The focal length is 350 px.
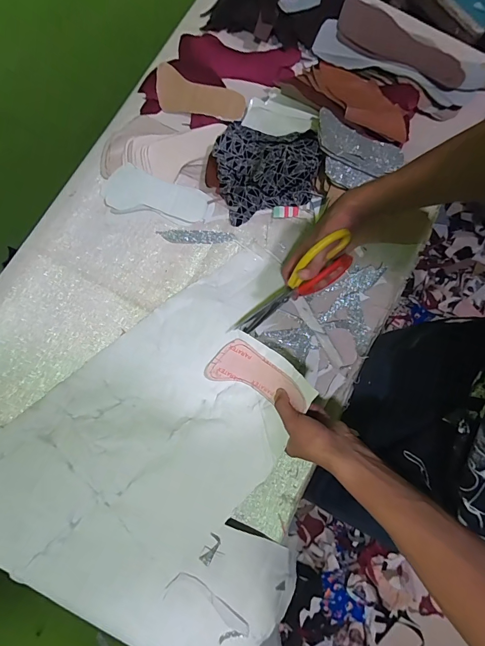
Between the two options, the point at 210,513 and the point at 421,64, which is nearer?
the point at 210,513

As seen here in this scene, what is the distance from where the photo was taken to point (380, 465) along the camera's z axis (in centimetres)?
39.7

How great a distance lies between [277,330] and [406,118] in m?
0.462

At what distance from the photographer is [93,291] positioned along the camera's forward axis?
575 millimetres

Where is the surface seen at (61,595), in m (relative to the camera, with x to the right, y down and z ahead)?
(-0.256, 0.385, 0.490)

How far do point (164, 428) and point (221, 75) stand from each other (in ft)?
2.134

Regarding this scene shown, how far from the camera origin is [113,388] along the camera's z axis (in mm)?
547

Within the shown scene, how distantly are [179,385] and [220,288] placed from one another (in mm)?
171

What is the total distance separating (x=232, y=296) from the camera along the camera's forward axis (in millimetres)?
574

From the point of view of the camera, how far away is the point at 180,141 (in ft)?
2.019

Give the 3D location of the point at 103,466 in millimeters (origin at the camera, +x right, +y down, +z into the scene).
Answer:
(-210, 218, 523)

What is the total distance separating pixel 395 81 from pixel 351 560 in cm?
139.1

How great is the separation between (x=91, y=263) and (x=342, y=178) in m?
0.450

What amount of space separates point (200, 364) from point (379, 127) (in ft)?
1.742

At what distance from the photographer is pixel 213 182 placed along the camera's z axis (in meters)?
0.588

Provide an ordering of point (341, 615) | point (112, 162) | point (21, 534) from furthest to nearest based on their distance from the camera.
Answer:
point (341, 615), point (112, 162), point (21, 534)

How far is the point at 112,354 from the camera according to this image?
0.562 m

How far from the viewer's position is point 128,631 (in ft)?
1.589

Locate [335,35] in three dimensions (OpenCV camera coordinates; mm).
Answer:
(170, -530, 637)

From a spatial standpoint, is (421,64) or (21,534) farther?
(421,64)

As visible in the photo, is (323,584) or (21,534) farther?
(323,584)

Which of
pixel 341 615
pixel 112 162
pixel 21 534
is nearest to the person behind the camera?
pixel 21 534

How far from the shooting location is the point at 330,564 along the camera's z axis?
1195mm
